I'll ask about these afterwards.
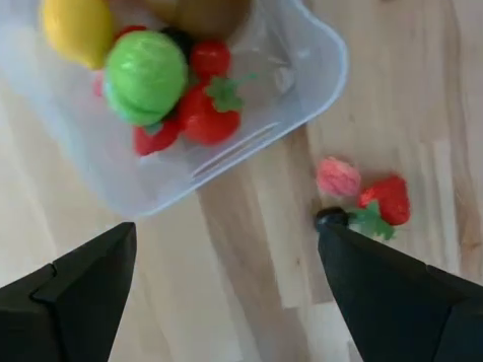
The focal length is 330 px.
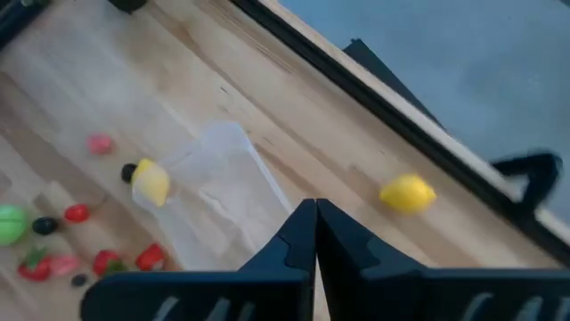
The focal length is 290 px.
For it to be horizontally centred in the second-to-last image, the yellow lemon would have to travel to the right.
